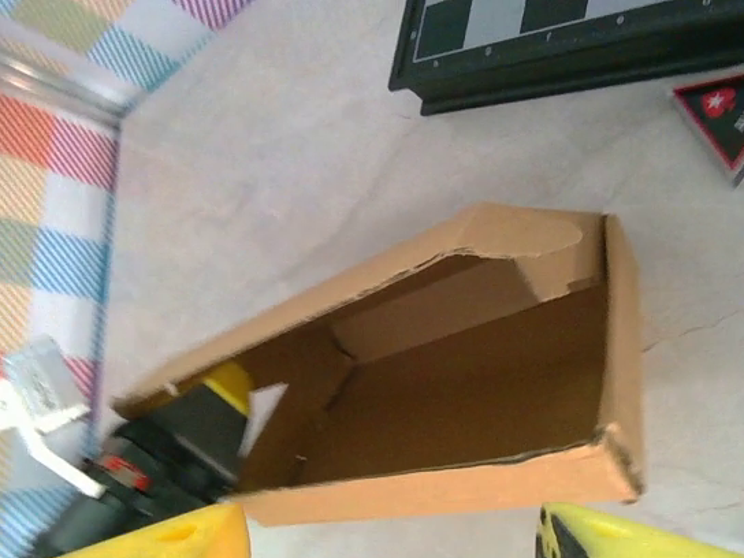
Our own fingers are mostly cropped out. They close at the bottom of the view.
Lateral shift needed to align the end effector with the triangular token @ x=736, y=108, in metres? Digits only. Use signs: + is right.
0.175
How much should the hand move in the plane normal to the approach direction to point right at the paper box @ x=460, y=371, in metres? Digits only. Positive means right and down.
0.044, 0.094
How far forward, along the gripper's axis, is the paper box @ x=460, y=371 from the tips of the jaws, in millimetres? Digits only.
212
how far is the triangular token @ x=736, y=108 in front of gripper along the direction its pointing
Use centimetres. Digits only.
22.1
